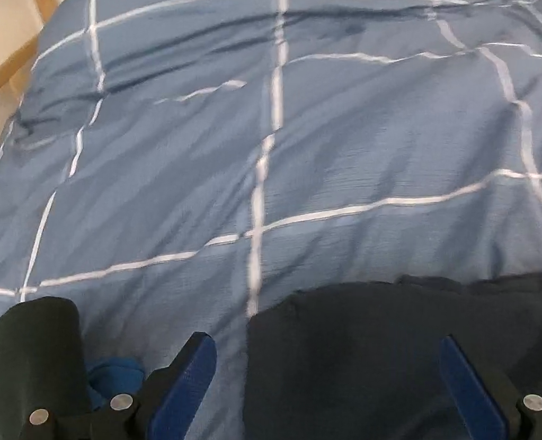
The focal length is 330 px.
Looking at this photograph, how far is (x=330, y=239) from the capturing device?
10.86 inches

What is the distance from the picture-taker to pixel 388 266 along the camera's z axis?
261 millimetres

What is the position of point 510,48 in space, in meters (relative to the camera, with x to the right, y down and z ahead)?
(0.383, -0.308, 0.385)

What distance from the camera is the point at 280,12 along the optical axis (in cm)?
49.2

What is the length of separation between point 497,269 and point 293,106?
284 millimetres

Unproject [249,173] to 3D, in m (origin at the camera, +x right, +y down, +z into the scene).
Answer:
(-0.022, -0.046, 0.319)

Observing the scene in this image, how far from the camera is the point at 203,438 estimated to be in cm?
21.2

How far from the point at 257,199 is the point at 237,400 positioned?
17.5 cm

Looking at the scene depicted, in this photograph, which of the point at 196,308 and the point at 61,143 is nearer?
the point at 196,308

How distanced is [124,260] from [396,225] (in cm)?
26.6

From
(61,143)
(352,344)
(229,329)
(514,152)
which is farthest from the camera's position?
(61,143)

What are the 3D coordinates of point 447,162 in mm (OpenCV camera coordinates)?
(178, -63, 296)

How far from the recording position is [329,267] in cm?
26.7

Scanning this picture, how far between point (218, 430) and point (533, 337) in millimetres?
262

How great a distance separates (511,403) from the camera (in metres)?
0.056

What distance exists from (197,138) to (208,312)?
208 millimetres

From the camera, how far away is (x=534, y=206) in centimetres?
25.6

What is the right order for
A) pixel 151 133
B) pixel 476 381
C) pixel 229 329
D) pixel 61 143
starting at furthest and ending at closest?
1. pixel 61 143
2. pixel 151 133
3. pixel 229 329
4. pixel 476 381

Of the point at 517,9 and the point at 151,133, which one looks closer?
the point at 151,133

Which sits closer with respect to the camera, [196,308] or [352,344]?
[352,344]

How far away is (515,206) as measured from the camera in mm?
260

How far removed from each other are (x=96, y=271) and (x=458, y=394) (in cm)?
33.7

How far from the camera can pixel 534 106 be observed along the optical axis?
1.038ft
